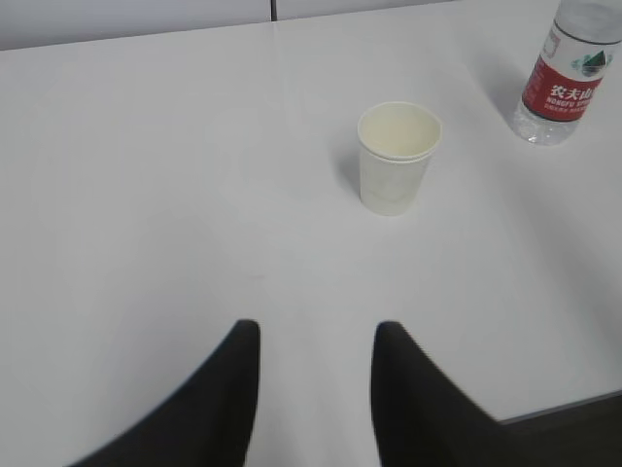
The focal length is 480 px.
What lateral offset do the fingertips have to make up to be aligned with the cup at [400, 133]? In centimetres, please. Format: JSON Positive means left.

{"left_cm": -7.8}

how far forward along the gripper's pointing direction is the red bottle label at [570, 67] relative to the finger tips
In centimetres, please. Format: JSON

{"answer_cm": 36.7}

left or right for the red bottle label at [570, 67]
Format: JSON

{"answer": "right"}

